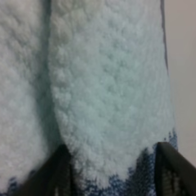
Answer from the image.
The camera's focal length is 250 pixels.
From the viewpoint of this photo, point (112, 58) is 11.1 centimeters away.
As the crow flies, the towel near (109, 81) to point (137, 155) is 3.7 centimeters.
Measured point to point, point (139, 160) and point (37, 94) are 5.6 centimeters apart.
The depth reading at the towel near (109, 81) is 11.0 centimeters.
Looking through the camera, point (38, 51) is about 11.3 centimeters away.
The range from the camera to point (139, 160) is 11.5 centimeters.
